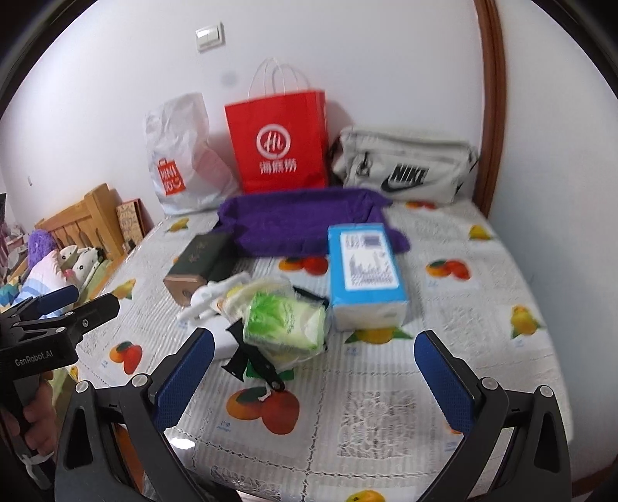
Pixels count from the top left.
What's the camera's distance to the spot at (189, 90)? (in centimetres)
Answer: 51.4
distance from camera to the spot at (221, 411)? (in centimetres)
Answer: 21.8
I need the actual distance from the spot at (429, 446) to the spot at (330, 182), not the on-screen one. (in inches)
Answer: 23.7
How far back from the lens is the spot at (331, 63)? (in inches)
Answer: 18.2
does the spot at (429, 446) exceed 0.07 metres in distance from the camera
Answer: yes
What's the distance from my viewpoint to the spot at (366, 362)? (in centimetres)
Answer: 25.7
